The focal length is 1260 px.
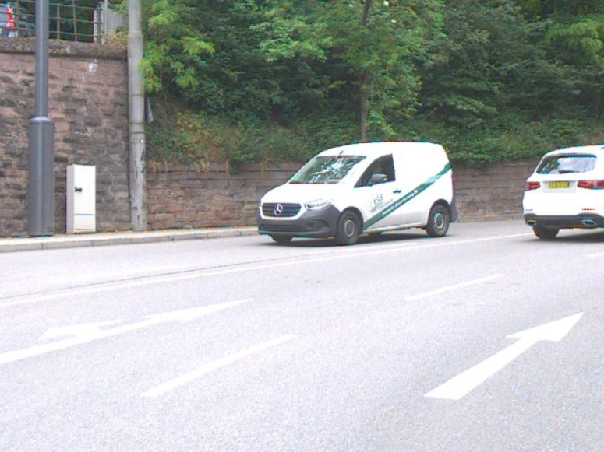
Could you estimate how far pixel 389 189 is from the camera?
77.2 feet

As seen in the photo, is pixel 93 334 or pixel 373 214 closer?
pixel 93 334

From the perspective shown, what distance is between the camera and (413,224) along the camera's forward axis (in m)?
24.1

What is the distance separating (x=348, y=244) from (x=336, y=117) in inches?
454

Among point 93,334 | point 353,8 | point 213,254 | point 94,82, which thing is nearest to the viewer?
point 93,334

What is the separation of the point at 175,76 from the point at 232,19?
2579 millimetres

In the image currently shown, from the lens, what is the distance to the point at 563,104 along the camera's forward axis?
127ft

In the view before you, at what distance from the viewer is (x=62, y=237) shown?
81.8 feet

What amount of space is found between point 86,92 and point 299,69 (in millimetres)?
7149

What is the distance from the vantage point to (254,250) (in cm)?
2154

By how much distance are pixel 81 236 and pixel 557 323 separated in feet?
46.4

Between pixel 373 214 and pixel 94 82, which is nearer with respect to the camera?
pixel 373 214

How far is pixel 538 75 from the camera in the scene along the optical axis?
3903cm

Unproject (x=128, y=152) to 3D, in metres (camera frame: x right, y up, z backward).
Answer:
(-3.95, 1.60, -28.47)

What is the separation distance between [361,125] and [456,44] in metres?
3.62

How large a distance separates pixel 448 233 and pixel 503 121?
1359 cm

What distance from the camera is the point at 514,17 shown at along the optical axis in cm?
4031

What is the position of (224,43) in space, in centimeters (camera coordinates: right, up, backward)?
(-203, 449, -3237)

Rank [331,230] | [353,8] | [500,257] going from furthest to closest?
[353,8] → [331,230] → [500,257]

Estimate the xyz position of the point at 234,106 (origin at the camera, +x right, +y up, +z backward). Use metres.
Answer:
(-1.74, 2.98, -32.54)

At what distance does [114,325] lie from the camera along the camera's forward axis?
12.0 m

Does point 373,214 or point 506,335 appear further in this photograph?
point 373,214

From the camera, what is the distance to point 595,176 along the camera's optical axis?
2200 cm
